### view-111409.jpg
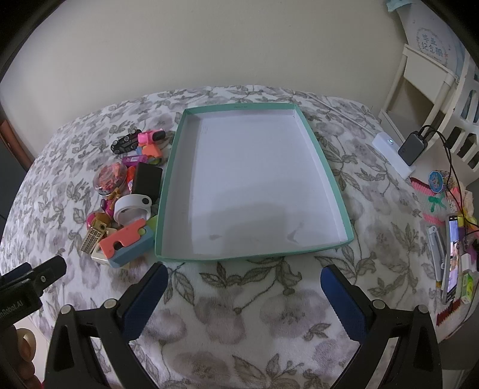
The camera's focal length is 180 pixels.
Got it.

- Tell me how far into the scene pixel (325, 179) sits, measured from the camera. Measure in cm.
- 25.3 cm.
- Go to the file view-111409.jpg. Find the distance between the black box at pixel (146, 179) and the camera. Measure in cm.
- 23.1 cm.
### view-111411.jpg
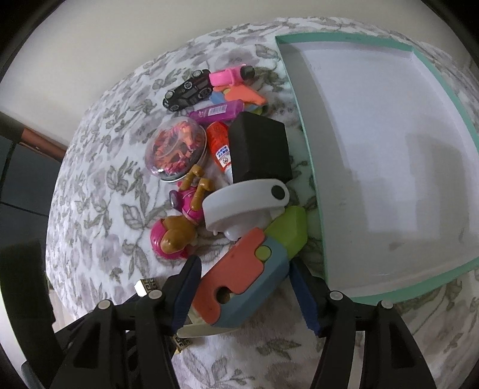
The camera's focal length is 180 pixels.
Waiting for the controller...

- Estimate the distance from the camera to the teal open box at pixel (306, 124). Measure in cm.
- 14.7 cm.
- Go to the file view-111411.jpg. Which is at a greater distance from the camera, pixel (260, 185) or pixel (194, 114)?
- Pixel (194, 114).
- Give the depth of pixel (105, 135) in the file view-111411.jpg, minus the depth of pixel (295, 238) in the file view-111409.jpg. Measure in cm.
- 6.9 cm.
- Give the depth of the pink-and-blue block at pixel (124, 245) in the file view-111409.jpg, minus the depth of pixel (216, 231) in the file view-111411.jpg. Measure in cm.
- 4.1 cm.
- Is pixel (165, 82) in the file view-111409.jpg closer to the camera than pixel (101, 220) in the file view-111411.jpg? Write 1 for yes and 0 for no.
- 0
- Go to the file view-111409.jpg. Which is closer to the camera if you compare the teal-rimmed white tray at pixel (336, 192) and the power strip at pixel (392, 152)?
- The teal-rimmed white tray.
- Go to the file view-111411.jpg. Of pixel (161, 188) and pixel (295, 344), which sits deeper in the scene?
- Pixel (161, 188).
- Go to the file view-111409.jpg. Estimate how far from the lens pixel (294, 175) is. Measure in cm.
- 26.6 cm.
